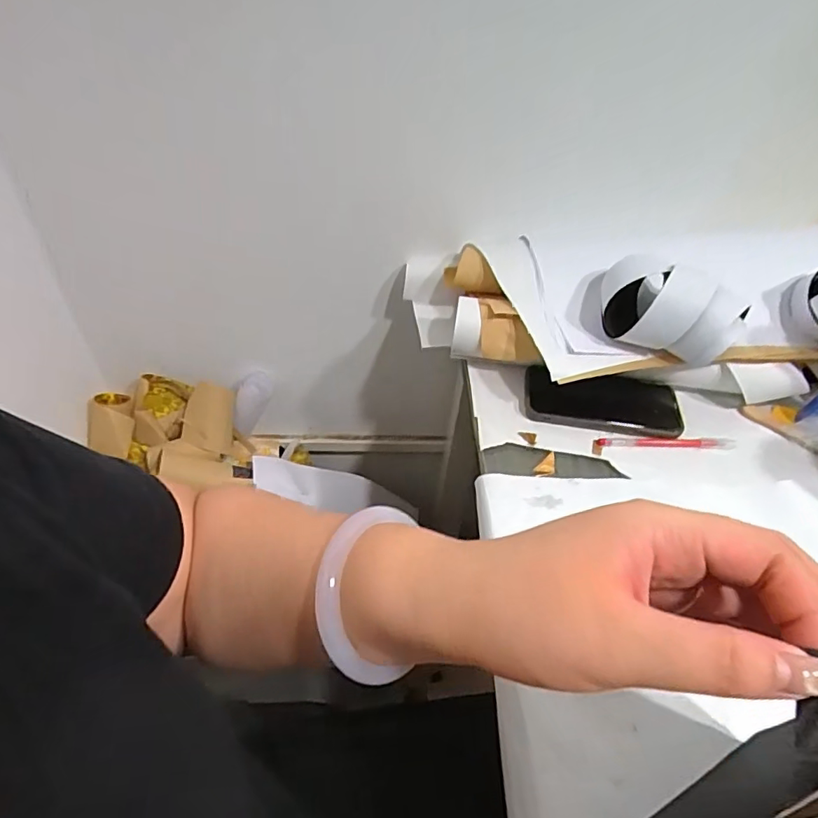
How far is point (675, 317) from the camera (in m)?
0.50
